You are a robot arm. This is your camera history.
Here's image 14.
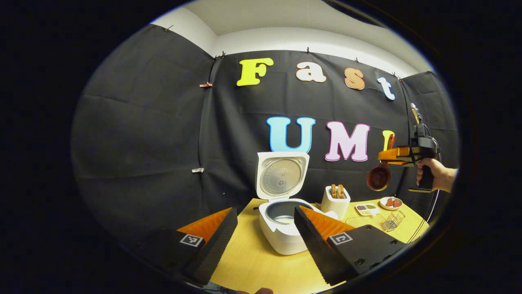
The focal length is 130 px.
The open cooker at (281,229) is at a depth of 32.2cm.
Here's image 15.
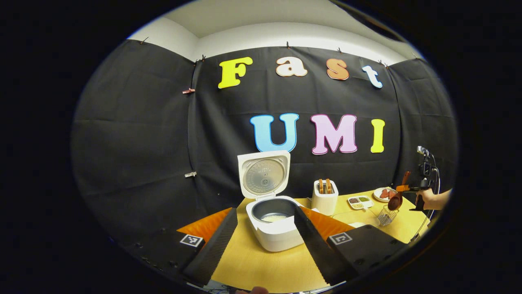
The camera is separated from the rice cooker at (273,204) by 58.9cm.
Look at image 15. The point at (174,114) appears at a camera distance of 77.3cm.
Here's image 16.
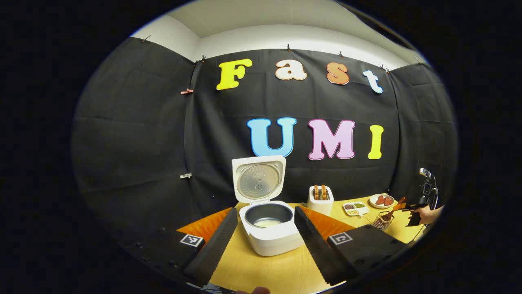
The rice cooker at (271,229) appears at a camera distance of 35.2cm.
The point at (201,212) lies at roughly 94.3cm from the camera.
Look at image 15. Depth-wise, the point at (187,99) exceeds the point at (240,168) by 35.2cm.
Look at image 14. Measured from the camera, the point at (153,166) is 52.7cm away.
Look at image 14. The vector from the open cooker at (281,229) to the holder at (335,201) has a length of 34.5cm.
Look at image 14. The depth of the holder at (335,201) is 50.1cm.
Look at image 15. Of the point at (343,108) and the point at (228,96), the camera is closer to the point at (343,108).
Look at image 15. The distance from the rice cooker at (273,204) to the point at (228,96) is 88.7cm.
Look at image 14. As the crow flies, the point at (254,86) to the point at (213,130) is 50.9cm.
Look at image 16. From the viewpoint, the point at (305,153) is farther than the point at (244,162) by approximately 32.3cm.
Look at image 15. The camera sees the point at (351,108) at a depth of 74.2cm.
